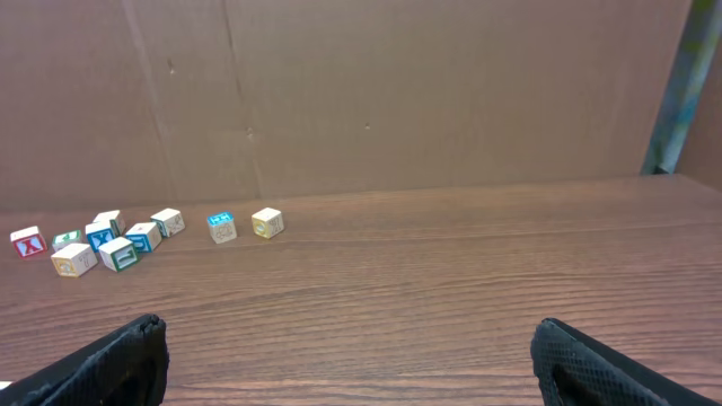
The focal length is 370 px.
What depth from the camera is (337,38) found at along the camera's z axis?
53.9 centimetres

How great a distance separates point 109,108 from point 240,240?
1.055 feet

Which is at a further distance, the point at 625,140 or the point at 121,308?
the point at 625,140

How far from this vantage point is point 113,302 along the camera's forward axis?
406mm

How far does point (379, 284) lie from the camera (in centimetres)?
40.5

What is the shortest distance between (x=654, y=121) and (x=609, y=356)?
0.701m

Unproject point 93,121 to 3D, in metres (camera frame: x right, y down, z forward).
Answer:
(-0.436, -0.132, 0.597)

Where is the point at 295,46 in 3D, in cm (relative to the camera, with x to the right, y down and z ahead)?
(-9.3, -23.1, 54.4)

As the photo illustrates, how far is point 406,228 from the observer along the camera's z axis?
0.515 m

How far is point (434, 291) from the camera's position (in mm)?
389

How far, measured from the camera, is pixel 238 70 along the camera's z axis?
1.830 ft

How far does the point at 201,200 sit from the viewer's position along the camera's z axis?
65.3 cm

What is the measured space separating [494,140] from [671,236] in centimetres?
26.8

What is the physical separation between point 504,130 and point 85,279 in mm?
636

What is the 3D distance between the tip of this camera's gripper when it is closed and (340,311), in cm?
28.6

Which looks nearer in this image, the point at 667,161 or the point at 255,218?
the point at 255,218

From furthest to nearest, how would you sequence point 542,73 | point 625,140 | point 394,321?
point 625,140, point 542,73, point 394,321

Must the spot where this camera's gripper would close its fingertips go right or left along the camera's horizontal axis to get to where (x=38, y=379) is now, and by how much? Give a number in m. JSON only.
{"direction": "left", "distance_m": 0.052}

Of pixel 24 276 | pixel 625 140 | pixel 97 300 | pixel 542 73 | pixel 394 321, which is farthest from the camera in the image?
pixel 625 140

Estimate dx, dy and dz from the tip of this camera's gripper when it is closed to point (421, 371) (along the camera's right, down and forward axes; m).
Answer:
(0.052, 0.105, 0.204)

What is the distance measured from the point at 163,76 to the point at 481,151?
1.713 ft

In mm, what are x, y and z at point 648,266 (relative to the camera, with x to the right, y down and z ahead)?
(321, 72, 401)

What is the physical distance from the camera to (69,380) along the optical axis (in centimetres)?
6.2

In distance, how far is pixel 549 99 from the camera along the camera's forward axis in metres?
0.576

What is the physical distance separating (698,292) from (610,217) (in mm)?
160

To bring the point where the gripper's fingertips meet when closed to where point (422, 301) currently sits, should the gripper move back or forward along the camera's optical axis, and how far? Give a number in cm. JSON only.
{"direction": "forward", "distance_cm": 28.1}

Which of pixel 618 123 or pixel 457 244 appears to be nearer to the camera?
pixel 457 244
